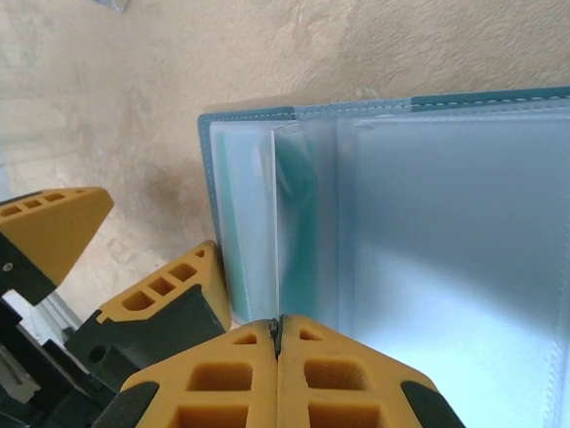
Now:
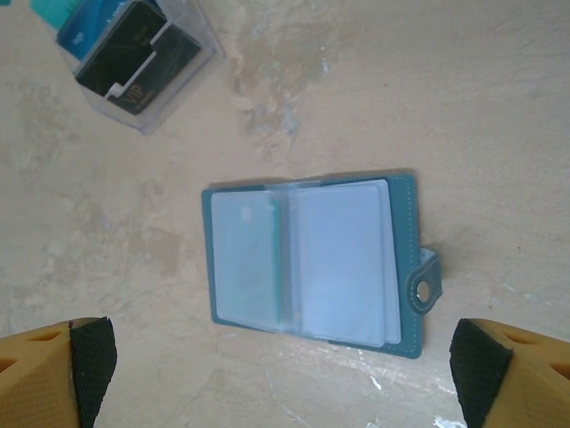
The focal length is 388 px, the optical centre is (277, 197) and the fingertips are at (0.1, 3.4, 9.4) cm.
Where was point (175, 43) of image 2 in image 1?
out of view
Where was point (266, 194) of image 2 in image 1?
[296, 129]
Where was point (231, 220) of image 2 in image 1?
[239, 172]
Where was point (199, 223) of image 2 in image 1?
[200, 165]
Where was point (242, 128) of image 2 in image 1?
out of view
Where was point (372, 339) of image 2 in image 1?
out of view
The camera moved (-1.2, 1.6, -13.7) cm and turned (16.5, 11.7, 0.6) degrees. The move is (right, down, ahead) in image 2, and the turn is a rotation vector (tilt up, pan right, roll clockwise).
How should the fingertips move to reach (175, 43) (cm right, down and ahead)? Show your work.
Match in image 1: out of view, so can't triangulate
Estimated depth ≈ 28.5 cm
Right of the camera = (x - centre x) · depth / focal length = (175 - 277) · 28.5 / 388 = -7.5 cm
Down from the camera = (y - centre y) · depth / focal length = (43 - 197) · 28.5 / 388 = -11.3 cm
Offset = (right, down, depth) - fingertips = (-7.5, -11.3, 28.5) - (0.1, 3.4, 9.4) = (-7.6, -14.7, 19.1) cm
Between the fingers? no
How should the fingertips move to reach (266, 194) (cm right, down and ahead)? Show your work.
Match in image 1: (296, 129)
Lens distortion: small
Corrected for the turn = (296, 129) rotated by (-16.5, -11.7, -0.6) degrees = (216, 242)
Disparity in x = 216 - 266 = -50 px
Pixels from centre = 216 - 277 = -61 px
Depth = (focal length · move right - pixels from centre · move ahead) / disparity = (388 · (-1.2) - (-61) · (-13.7)) / (-50) = (-465.6 - 835.7) / (-50) = -1301.3 / (-50) = 26.0 cm
Right of the camera = (x - centre x) · depth / focal length = (266 - 277) · 26.0 / 388 = -0.7 cm
Down from the camera = (y - centre y) · depth / focal length = (194 - 197) · 26.0 / 388 = -0.2 cm
Offset = (right, down, depth) - fingertips = (-0.7, -0.2, 26.0) - (0.1, 3.4, 9.4) = (-0.8, -3.6, 16.6) cm
Between the fingers? no
